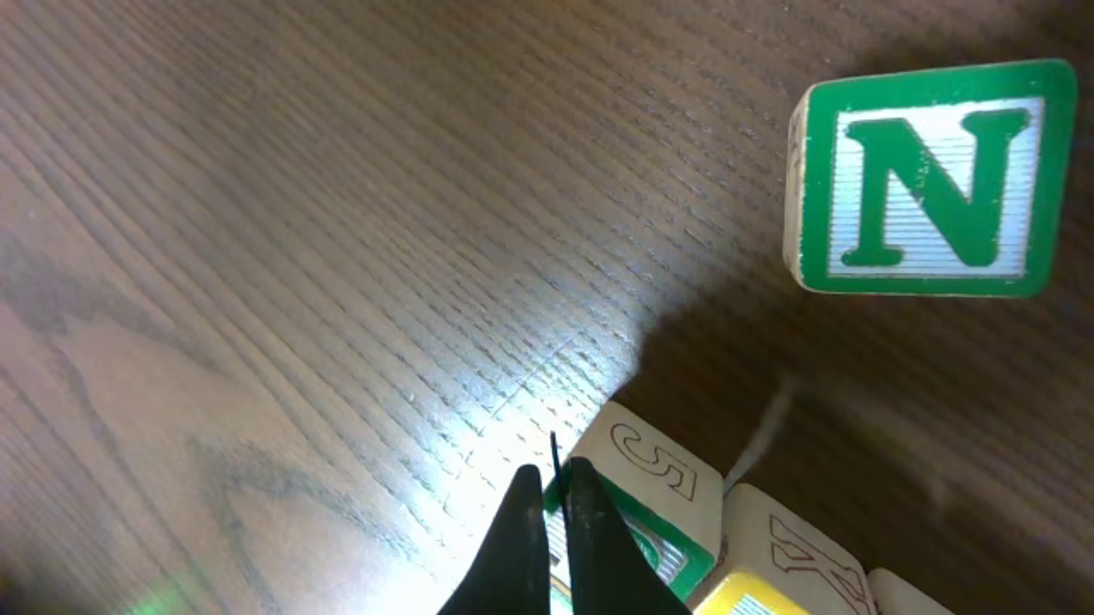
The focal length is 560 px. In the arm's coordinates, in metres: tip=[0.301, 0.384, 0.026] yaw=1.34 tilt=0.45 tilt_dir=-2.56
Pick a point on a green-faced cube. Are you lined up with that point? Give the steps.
Green-faced cube: at (672, 550)
Where the gripper would land: (591, 440)
Gap right in the picture ≈ 0.022 m
Gap up in the picture ≈ -0.005 m
Picture right, in the arm's axes = (cos(yaw), sin(yaw)) = (cos(1.34), sin(1.34)) = (0.229, 0.973)
Picture up, in the arm's axes = (-sin(yaw), cos(yaw)) = (-0.973, 0.229)
Move = gap right × picture right + gap up × picture up = 0.022 × (0.229, 0.973) + (-0.005) × (-0.973, 0.229) = (0.010, 0.020) m
Target = tip + move = (0.301, 0.384) + (0.010, 0.020) = (0.311, 0.404) m
Distance to move = √(0.010² + 0.020²) = 0.022 m
Lined up (within 0.02 m)? 0.022 ≥ 0.02, so no
